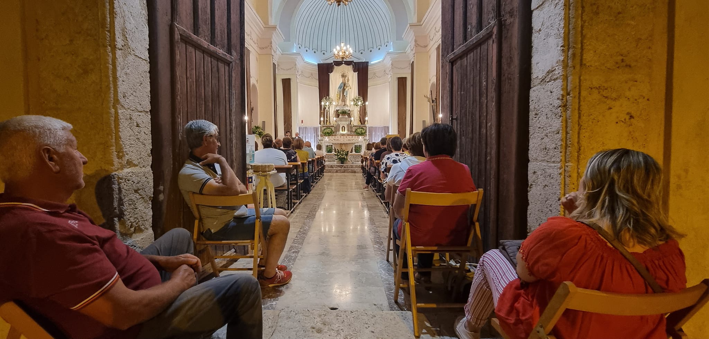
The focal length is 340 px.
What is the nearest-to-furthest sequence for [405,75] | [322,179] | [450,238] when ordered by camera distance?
[450,238] → [322,179] → [405,75]

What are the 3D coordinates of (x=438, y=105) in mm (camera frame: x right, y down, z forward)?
(2275, -1752, 9297)

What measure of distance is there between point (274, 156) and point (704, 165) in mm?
4441

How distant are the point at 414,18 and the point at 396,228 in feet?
35.4

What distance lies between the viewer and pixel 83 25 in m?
1.73

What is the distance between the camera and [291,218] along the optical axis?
4863 millimetres

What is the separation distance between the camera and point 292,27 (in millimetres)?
14352

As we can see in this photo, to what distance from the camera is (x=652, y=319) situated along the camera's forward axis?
1043 mm

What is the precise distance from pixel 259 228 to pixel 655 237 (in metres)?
2.03

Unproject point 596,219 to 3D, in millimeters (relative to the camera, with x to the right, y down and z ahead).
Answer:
(743, 153, 1050)

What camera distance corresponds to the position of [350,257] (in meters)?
3.26

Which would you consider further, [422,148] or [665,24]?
[422,148]

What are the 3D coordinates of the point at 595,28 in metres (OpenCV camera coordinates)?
(1.21, -0.71, 1.71)

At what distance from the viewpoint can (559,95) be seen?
1758 mm

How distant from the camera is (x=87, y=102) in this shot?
1.74 metres

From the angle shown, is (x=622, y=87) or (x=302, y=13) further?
(x=302, y=13)

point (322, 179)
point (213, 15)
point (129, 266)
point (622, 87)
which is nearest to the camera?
point (129, 266)

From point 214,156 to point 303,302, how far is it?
1.14 metres

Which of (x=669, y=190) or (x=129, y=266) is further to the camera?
(x=669, y=190)

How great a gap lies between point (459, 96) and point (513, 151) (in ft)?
3.54

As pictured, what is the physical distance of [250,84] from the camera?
32.6ft

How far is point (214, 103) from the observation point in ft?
9.46

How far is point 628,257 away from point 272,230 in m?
1.99
